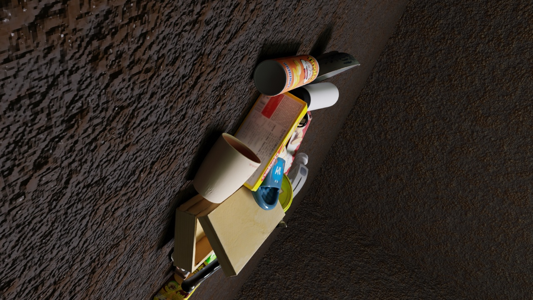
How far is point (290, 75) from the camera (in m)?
0.71
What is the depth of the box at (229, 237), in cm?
78.5
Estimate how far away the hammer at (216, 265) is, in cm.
96.3
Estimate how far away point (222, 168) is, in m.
0.64
